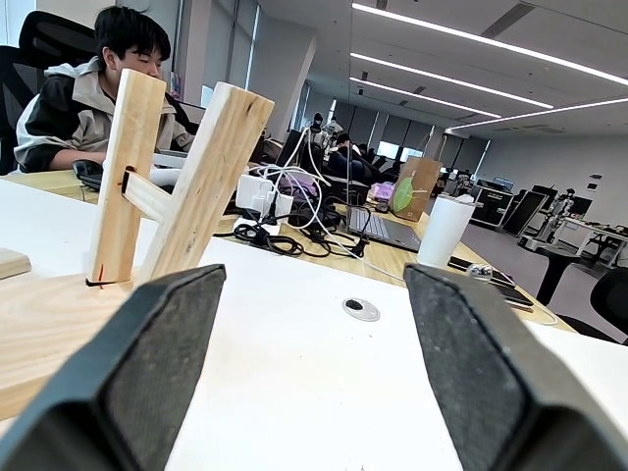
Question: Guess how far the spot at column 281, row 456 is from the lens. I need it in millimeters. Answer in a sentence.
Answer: Looking through the camera, the spot at column 281, row 456 is about 214 mm away.

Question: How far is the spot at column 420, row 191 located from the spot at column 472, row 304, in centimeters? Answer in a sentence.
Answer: The segment joining the spot at column 420, row 191 and the spot at column 472, row 304 has a length of 131 cm.

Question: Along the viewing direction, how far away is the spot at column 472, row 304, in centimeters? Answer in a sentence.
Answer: The z-distance from the camera to the spot at column 472, row 304 is 7 cm.

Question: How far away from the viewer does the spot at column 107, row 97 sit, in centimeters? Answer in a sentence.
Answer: The camera sees the spot at column 107, row 97 at a depth of 100 cm.

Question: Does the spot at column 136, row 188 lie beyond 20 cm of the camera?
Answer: yep

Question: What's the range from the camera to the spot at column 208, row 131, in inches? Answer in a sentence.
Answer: The depth of the spot at column 208, row 131 is 8 in.

